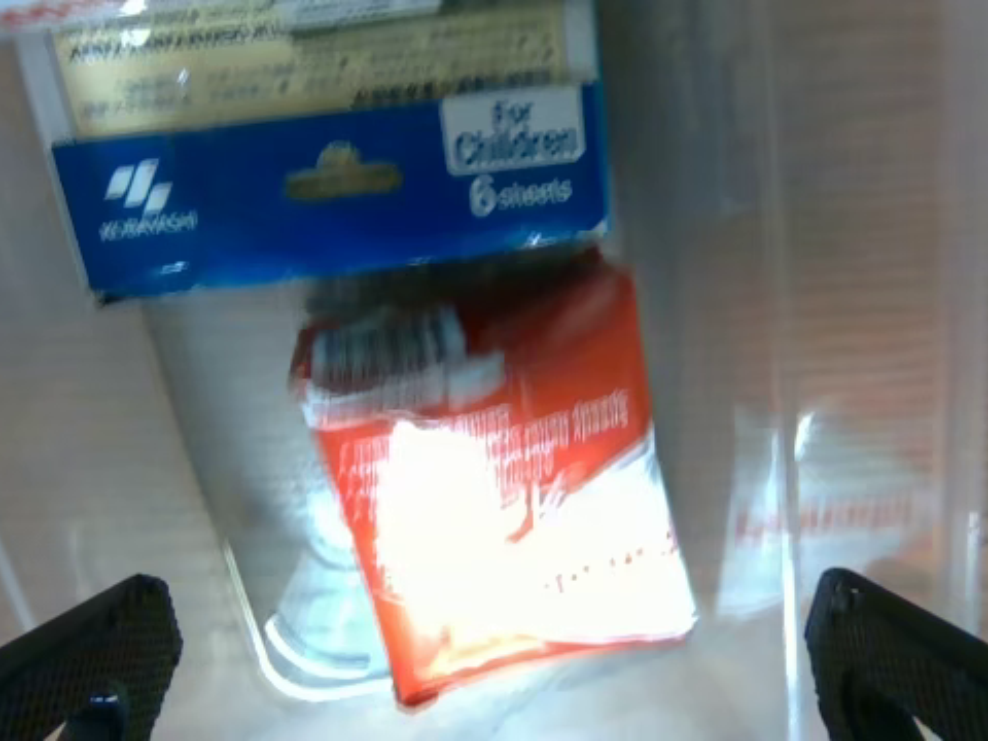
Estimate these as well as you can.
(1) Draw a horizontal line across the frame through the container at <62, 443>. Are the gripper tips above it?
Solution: no
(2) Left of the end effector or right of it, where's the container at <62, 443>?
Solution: left
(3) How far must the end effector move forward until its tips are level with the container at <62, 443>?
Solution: 68 millimeters
